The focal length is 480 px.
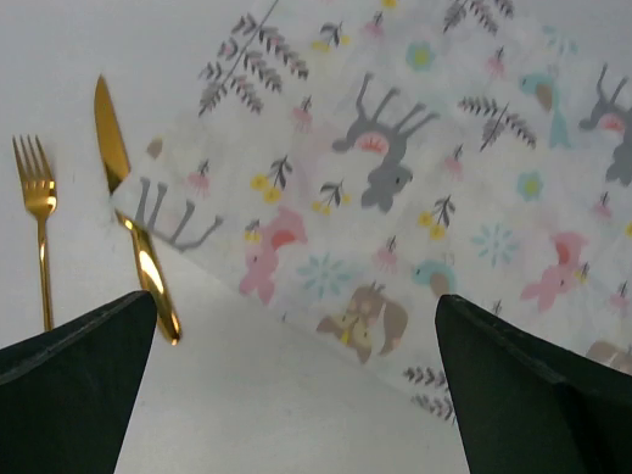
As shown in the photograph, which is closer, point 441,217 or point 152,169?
point 152,169

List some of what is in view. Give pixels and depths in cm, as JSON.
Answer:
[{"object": "fork", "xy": [42, 208], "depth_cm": 36.1}, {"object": "knife", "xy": [150, 278], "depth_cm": 36.6}]

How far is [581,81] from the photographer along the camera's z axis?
16.84 inches

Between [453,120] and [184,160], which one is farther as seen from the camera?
[453,120]

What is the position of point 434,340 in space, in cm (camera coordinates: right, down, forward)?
(9.8, 8.6, 39.2)

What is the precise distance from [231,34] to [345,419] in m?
0.325

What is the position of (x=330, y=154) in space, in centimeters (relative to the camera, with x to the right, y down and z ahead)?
(1.2, -6.8, 39.2)

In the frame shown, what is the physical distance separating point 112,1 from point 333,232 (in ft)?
0.837

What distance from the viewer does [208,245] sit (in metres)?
0.375

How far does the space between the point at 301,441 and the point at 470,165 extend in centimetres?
26.7

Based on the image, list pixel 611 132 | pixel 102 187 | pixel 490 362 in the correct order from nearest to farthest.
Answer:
pixel 490 362, pixel 102 187, pixel 611 132

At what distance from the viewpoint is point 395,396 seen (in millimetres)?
385

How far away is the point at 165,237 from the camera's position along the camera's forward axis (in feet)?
1.216

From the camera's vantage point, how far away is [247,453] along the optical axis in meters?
0.367

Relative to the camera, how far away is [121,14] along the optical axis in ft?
1.247

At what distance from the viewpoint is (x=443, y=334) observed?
0.140 meters

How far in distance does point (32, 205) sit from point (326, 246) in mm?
230

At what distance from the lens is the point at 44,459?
0.087m
